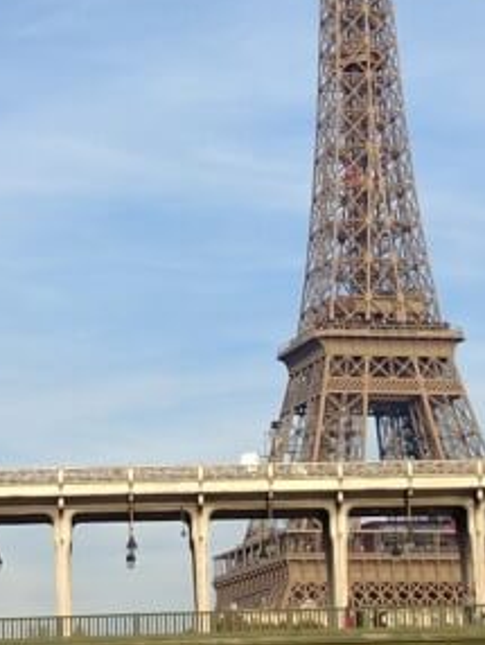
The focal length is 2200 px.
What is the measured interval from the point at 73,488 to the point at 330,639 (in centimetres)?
1286

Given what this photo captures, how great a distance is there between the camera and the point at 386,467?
79.5m

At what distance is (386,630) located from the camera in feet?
225

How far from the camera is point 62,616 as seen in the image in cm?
7123

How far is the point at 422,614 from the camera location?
2992 inches

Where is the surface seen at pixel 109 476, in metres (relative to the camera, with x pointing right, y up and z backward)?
(-4.70, -5.46, -77.57)

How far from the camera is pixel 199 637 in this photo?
68483mm

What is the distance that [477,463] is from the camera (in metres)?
80.2

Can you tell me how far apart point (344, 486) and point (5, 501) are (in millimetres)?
12143

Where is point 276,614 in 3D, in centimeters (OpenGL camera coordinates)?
(122, -1056, -7970)

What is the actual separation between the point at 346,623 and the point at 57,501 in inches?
435

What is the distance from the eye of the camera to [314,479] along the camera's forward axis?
79085 mm

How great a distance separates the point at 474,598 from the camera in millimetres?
78688

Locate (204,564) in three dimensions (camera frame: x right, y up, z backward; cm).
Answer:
(-136, -859, -7797)

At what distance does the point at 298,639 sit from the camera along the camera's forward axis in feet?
225

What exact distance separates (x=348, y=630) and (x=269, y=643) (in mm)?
2499
